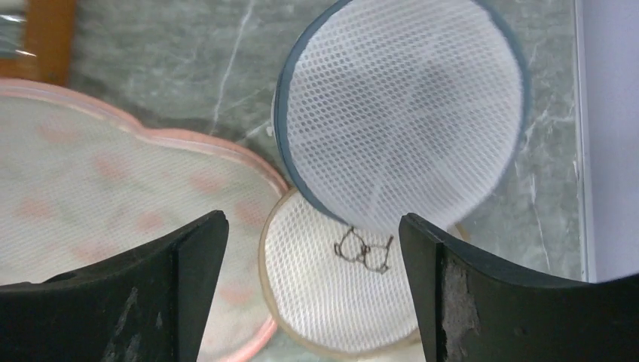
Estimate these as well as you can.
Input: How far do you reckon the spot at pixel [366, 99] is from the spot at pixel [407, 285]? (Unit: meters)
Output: 0.164 meters
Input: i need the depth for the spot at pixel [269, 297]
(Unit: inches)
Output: 9.9 inches
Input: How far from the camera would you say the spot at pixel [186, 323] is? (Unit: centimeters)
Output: 10.5 centimeters
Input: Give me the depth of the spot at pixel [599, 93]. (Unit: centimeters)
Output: 39.5 centimeters
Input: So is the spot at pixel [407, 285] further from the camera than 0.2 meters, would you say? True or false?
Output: true
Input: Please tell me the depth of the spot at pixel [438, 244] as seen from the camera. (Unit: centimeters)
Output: 10.0 centimeters
